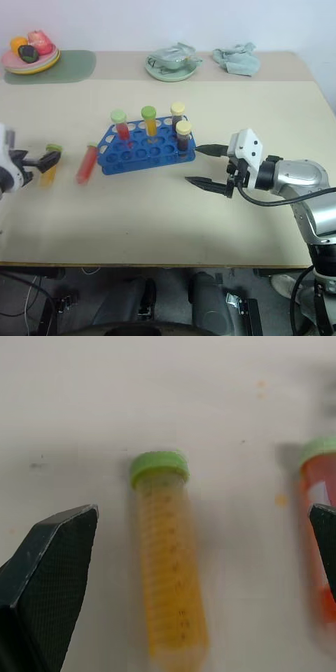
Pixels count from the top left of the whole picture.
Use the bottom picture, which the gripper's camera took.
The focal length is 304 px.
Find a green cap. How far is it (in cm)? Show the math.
Location: (160, 464)
Endpoints: (130, 470), (186, 463)
Size in the image = √((186 − 130)² + (470 − 463)²) = 56 px
True size ≈ 3.1 cm
Depth = focal length × true size / size in the image = 304 × 3.1 / 56 = 16.8 cm
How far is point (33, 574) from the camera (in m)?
0.061
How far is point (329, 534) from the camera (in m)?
0.088
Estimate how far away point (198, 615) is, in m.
0.136
